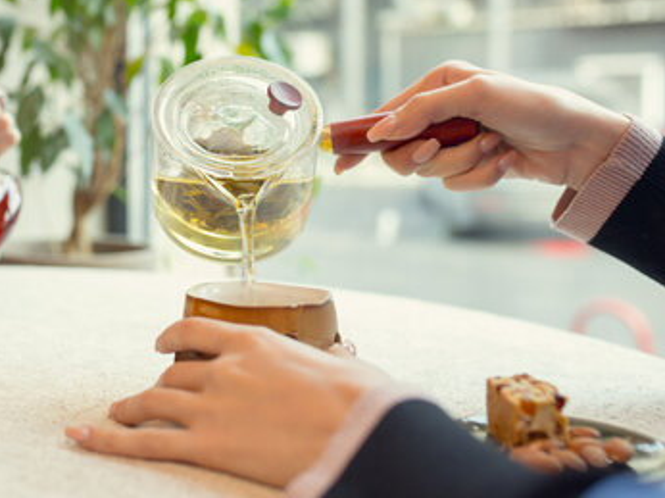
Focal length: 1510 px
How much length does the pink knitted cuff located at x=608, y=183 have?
8.7cm

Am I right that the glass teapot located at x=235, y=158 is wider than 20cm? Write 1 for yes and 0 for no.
0

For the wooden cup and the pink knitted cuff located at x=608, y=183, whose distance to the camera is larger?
The pink knitted cuff

